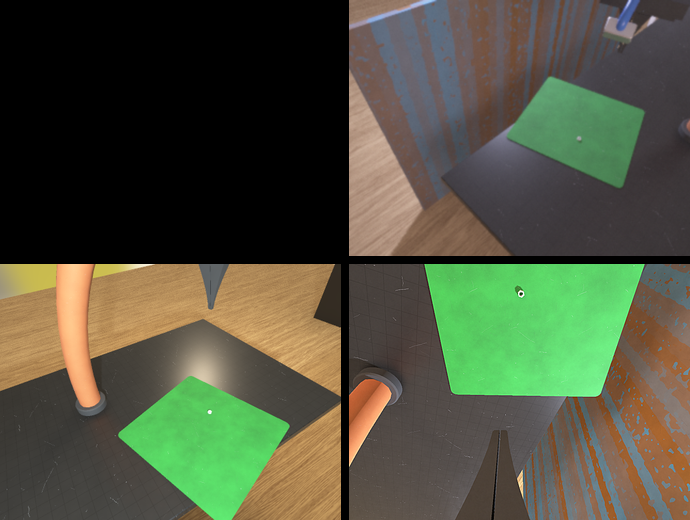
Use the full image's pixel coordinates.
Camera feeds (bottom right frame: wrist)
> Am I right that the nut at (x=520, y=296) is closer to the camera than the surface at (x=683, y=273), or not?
Yes
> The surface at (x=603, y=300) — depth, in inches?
14.8 inches
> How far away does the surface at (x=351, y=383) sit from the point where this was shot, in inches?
18.9 inches
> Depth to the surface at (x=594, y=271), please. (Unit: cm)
34.7 centimeters
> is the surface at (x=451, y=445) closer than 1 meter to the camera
Yes
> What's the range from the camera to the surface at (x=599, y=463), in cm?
87.4 centimeters
